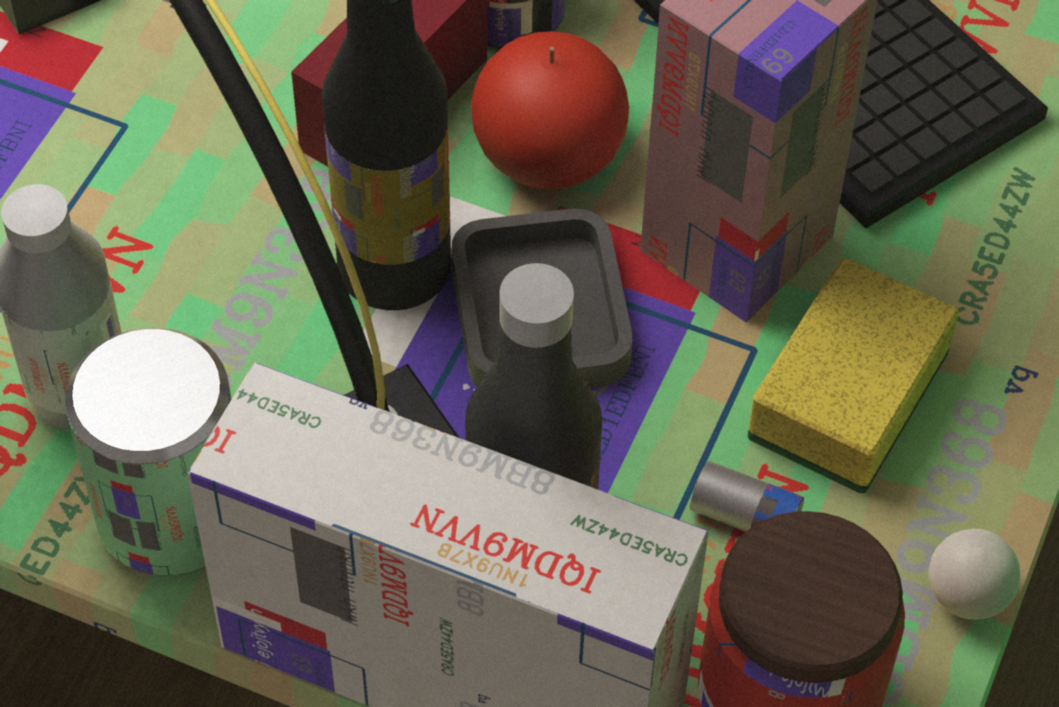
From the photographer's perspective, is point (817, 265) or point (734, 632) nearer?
point (734, 632)

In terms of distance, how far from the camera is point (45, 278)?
1.125 metres

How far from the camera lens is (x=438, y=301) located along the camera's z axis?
1.264 m

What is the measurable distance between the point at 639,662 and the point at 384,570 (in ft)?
0.377

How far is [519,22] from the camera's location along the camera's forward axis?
134.3 cm

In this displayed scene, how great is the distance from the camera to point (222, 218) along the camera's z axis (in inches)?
50.91

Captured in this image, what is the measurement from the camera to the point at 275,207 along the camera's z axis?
1.298 m

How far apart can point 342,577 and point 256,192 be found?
1.084 feet

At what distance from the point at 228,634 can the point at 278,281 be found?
0.716ft

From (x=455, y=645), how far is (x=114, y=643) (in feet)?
3.476

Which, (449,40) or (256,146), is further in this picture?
(449,40)

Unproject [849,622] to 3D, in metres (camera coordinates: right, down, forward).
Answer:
(0.137, 0.116, 1.044)

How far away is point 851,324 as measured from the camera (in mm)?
1212

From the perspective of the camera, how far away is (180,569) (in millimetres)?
1161

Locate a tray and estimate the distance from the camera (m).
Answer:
(561, 248), 1.281 m

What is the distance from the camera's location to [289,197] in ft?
3.586

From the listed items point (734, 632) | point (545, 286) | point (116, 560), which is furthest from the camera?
point (116, 560)

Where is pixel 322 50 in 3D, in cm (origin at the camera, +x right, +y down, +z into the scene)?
(-10.9, -15.9, 127.6)
